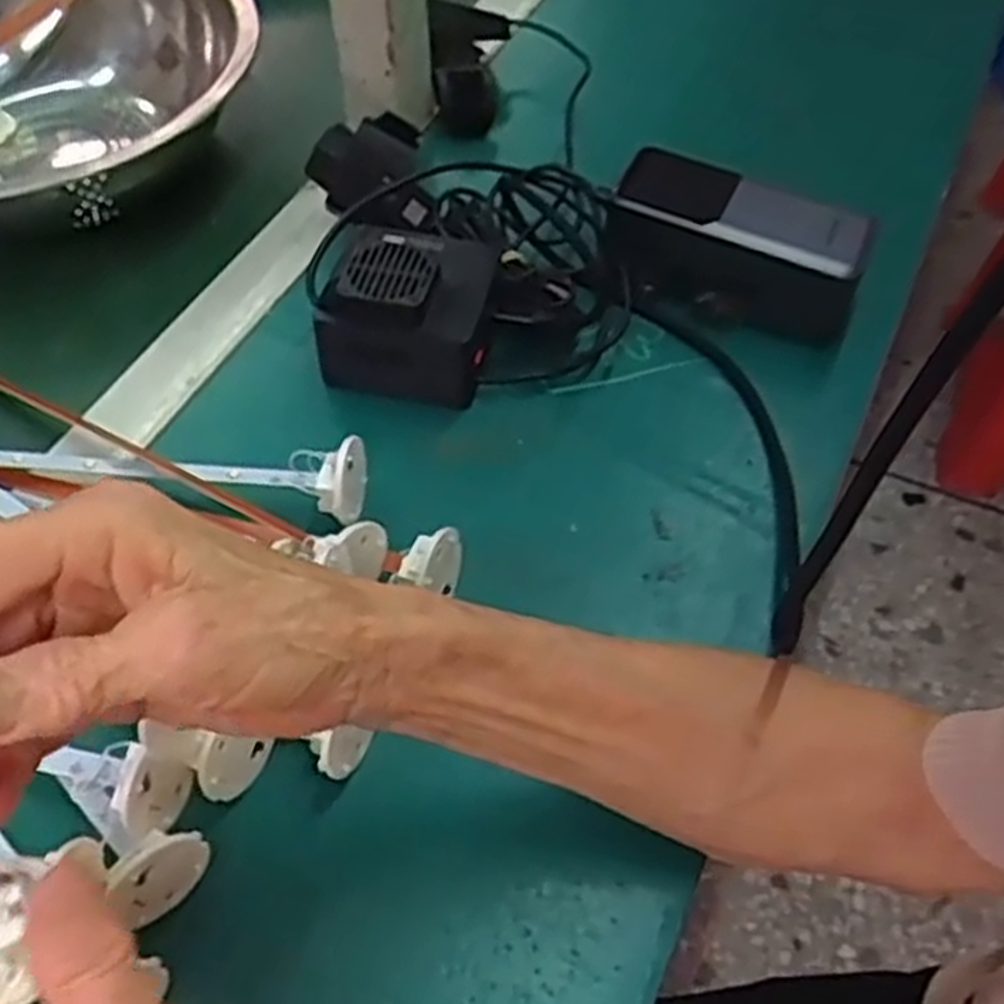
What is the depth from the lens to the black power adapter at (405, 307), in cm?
50.2
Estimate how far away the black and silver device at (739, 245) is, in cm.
52.8
